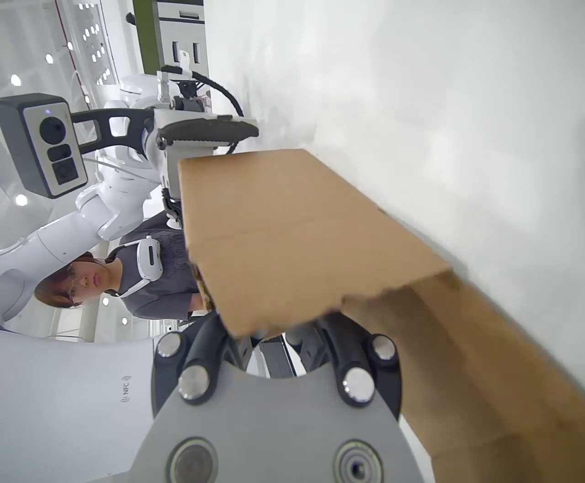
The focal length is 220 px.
Input: i need the depth for the point at [103, 79]
Output: 5.364 metres.
Input: What's the distance from my viewpoint to the point at [162, 249]?
Output: 0.838 metres.
Input: What depth would a depth sensor at the camera report for the point at [181, 271]?
Output: 0.835 metres.
Input: What is the depth value of the point at [302, 440]?
Output: 0.047 metres.
